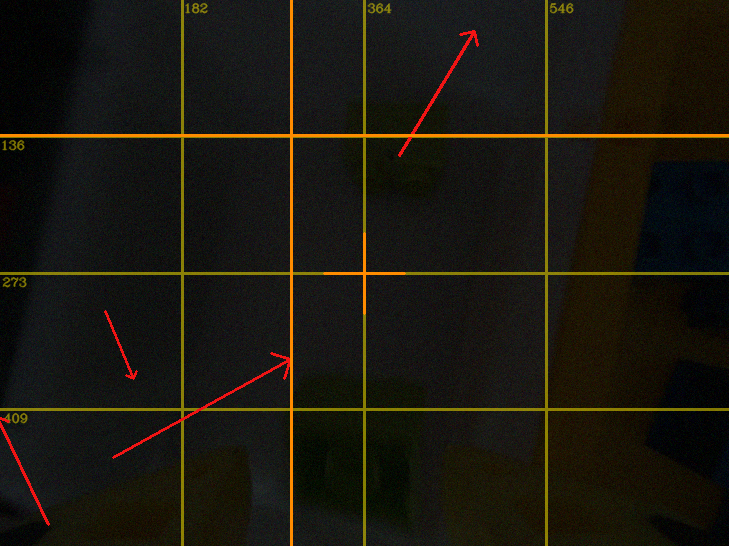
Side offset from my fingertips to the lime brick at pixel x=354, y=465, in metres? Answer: right 0.003 meters
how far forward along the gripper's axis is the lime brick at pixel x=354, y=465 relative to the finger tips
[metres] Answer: 0.022 meters
